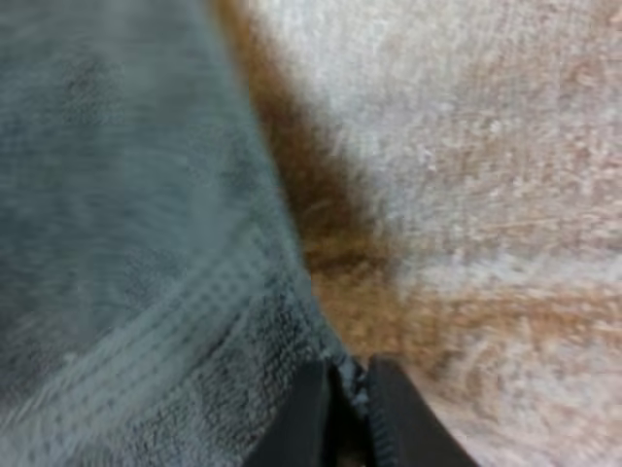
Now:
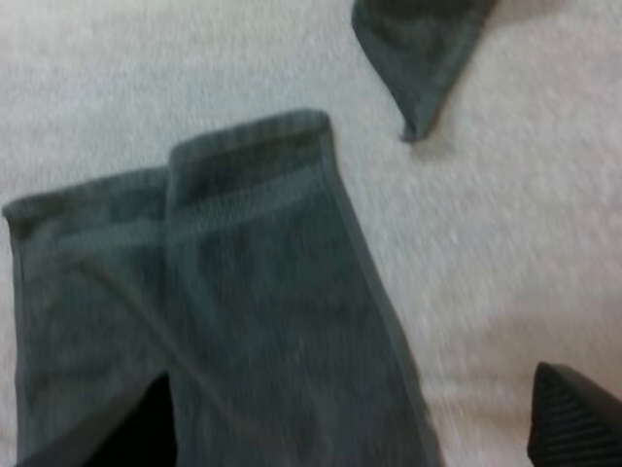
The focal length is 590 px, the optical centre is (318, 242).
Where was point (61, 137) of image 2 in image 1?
out of view
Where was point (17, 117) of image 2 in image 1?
out of view
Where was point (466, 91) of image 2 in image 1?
out of view
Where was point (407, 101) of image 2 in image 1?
out of view
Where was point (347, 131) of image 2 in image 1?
out of view
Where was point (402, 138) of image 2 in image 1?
out of view
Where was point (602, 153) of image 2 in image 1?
out of view
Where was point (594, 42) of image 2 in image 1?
out of view
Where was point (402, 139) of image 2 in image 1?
out of view
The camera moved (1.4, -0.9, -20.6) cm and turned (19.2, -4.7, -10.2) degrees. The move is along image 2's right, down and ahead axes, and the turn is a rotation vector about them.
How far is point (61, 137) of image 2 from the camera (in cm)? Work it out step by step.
Same point in image 1: out of view, so can't triangulate
Depth by eye ≈ 50.1 cm
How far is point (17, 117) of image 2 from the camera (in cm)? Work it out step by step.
Same point in image 1: out of view, so can't triangulate
Depth by eye ≈ 52.2 cm
